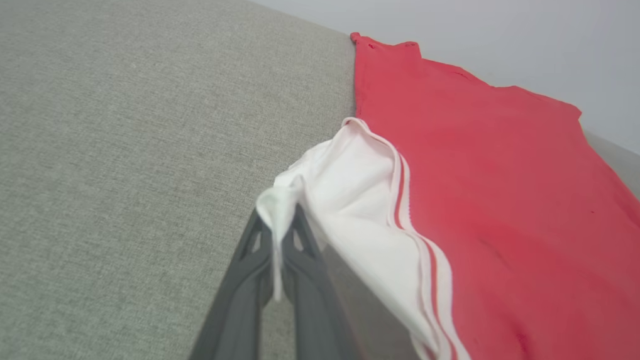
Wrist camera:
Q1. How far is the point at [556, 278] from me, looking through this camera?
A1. I'd estimate 0.227 meters.

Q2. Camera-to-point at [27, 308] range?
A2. Estimated at 0.127 meters.

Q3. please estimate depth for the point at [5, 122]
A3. The camera is 0.171 meters from the point at [5, 122].

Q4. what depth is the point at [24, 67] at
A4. The point at [24, 67] sits about 0.204 meters away.

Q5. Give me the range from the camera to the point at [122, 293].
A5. It's roughly 0.143 meters from the lens.

